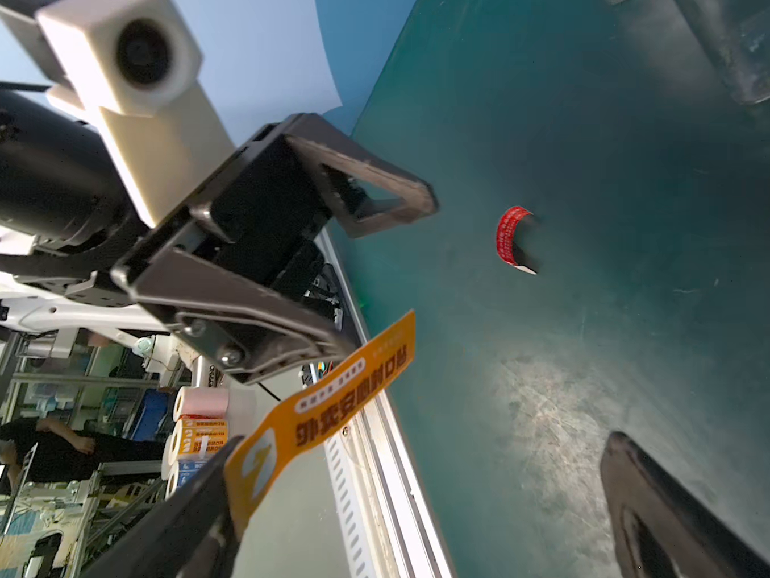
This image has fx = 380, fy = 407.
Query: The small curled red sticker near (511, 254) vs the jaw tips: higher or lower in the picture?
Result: higher
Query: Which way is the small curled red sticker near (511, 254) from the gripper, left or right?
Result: right
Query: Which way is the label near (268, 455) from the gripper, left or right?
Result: left
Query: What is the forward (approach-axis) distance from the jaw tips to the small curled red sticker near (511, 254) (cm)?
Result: 23.0
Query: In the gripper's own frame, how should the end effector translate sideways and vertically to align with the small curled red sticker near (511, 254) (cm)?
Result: 7.7 right, 6.8 down
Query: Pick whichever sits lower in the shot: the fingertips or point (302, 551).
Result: point (302, 551)
